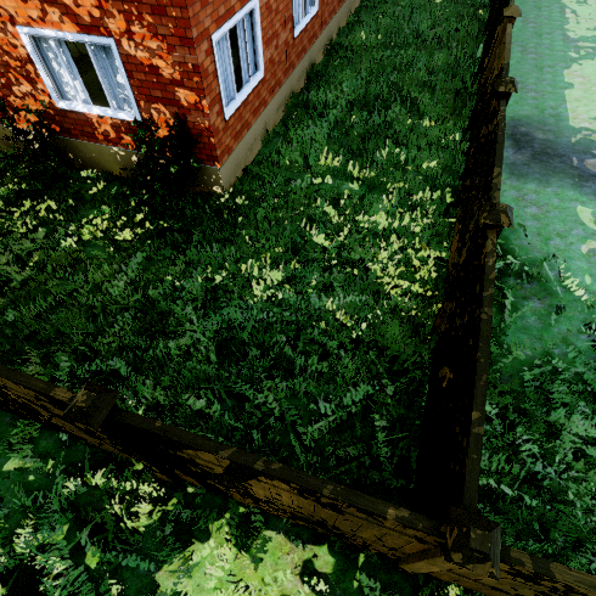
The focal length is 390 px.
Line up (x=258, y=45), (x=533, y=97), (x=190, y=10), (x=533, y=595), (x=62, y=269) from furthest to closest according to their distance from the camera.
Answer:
(x=533, y=97)
(x=258, y=45)
(x=62, y=269)
(x=190, y=10)
(x=533, y=595)

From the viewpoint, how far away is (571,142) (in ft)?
31.7

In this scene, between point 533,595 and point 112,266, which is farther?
point 112,266

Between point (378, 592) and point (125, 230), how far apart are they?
731 cm

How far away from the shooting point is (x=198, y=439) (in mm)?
3023

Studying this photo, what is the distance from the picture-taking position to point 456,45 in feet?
41.9

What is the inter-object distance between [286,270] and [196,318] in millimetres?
1804

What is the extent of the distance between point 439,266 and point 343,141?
450cm

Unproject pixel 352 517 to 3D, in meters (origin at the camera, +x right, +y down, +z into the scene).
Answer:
(0.44, 1.80, 3.10)

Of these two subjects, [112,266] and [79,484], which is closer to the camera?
[79,484]

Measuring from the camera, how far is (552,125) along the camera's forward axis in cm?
1014

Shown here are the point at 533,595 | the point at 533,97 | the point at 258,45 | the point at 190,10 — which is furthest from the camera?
the point at 533,97

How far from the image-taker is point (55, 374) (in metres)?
5.91

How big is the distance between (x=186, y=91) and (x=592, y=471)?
27.4 feet

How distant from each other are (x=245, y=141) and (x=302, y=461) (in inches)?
269

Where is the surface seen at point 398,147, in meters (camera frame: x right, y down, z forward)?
(2.40, -3.57, 9.48)

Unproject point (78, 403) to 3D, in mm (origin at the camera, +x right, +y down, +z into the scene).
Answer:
(-1728, 832, 3017)

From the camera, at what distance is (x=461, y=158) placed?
9.02 metres

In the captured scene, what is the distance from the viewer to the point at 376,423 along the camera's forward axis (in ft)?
17.7

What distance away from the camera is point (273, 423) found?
5476 millimetres

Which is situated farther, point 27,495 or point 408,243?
point 408,243

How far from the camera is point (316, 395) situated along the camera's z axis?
5.61 meters

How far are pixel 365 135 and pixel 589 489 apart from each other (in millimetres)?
8438
